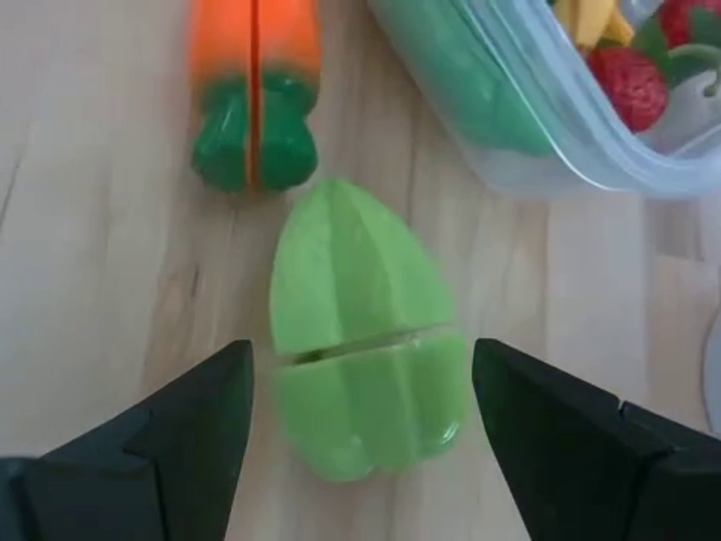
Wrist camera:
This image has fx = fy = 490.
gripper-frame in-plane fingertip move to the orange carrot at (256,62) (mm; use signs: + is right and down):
-27, -63
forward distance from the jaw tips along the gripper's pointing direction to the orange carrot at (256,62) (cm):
4.2
